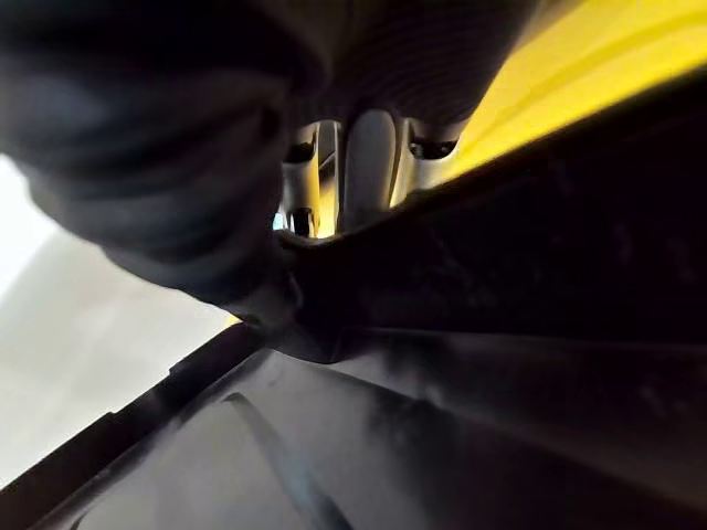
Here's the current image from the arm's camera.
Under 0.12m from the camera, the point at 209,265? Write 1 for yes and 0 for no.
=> 1
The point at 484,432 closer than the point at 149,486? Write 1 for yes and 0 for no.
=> 1
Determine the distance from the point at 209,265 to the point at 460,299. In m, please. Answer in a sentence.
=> The straight-line distance between the point at 209,265 and the point at 460,299 is 0.053m.
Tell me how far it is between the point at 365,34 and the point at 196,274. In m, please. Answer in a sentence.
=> The direct distance between the point at 365,34 and the point at 196,274 works out to 0.056m.
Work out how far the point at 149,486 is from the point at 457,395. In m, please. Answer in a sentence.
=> The distance from the point at 149,486 to the point at 457,395 is 0.108m.
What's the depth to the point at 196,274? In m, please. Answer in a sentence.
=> The point at 196,274 lies at roughly 0.074m from the camera.
